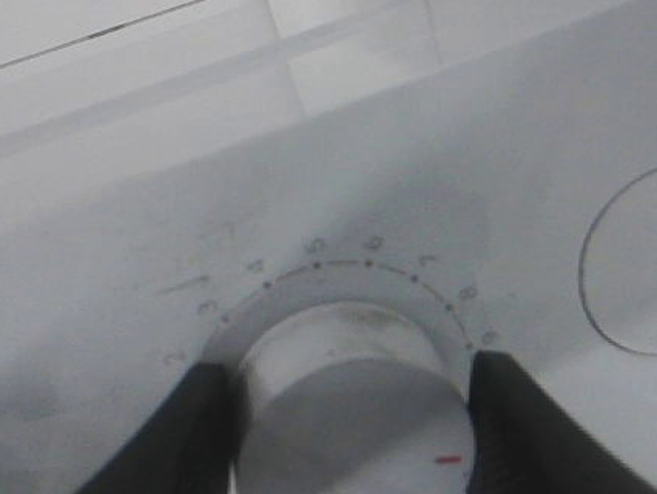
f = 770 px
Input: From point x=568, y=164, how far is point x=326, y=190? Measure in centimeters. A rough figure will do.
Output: Approx. 4 centimeters.
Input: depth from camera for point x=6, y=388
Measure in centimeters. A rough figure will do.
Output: Approx. 12 centimeters.
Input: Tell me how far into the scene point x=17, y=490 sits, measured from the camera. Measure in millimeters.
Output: Approx. 124 millimeters.
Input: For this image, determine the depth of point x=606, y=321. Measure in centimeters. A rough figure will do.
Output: Approx. 13 centimeters.
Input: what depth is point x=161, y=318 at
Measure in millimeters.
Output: Approx. 118 millimeters.
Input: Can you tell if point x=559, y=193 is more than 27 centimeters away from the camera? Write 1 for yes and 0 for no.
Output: 0
